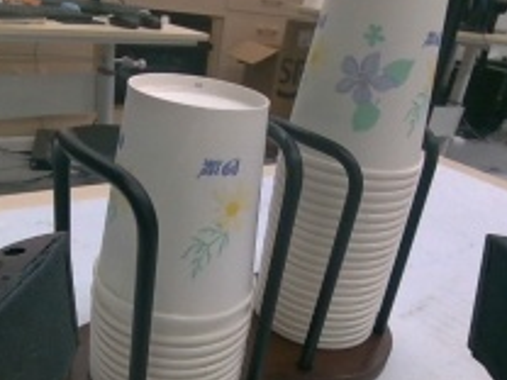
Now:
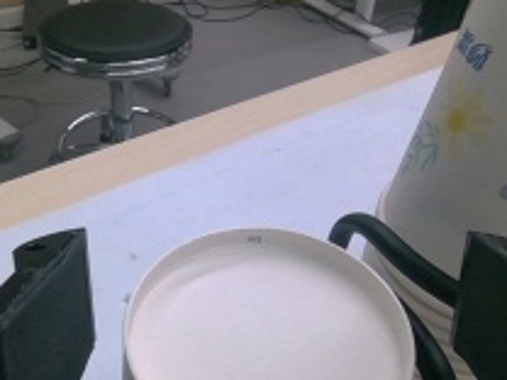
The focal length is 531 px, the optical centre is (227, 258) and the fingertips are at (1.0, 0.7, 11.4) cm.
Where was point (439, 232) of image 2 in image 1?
[316, 122]
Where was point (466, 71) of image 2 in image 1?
[319, 31]
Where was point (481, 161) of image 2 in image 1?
[326, 73]
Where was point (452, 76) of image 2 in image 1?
[314, 38]
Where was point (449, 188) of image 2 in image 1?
[313, 94]
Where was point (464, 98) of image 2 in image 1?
[317, 44]
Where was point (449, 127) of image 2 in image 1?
[312, 61]
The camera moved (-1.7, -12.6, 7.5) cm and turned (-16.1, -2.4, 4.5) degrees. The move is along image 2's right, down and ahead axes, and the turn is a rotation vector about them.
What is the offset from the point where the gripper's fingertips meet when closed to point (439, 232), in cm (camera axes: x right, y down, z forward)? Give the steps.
Match in image 1: (316, 122)
Lens distortion: small
Without the rotation = (316, 122) rotated by (16.1, 2.4, -4.5) degrees = (333, -65)
Disparity in y = -65 - 232 = -297 px
Pixels from centre = -65 - 258 = -323 px
Depth = (focal length × move down - pixels from centre × move ahead) / disparity = (531 × (-12.6) - (-323) × 7.5) / (-297) = (-6690.6 - (-2422.5)) / (-297) = -4268.1 / (-297) = 14.4 cm
Right of the camera = (x - centre x) × depth / focal length = (439 - 227) × 14.4 / 531 = 5.7 cm
Down from the camera = (y - centre y) × depth / focal length = (232 - 258) × 14.4 / 531 = -0.7 cm
Offset = (right, down, depth) - fingertips = (5.7, -0.7, 14.4) - (1.0, 0.7, 11.4) = (4.7, -1.4, 3.0) cm
Between the fingers? no
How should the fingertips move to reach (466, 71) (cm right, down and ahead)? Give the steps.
Match in image 1: (319, 31)
Lens distortion: small
Without the rotation = (319, 31) rotated by (16.1, 2.4, -4.5) degrees = (334, -188)
Disparity in y = -188 - 71 = -259 px
Pixels from centre = -188 - 258 = -446 px
Depth = (focal length × move down - pixels from centre × move ahead) / disparity = (531 × (-12.6) - (-446) × 7.5) / (-259) = (-6690.6 - (-3345)) / (-259) = -3345.6 / (-259) = 12.9 cm
Right of the camera = (x - centre x) × depth / focal length = (466 - 227) × 12.9 / 531 = 5.8 cm
Down from the camera = (y - centre y) × depth / focal length = (71 - 258) × 12.9 / 531 = -4.5 cm
Offset = (right, down, depth) - fingertips = (5.8, -4.5, 12.9) - (1.0, 0.7, 11.4) = (4.8, -5.2, 1.5) cm
Between the fingers? no
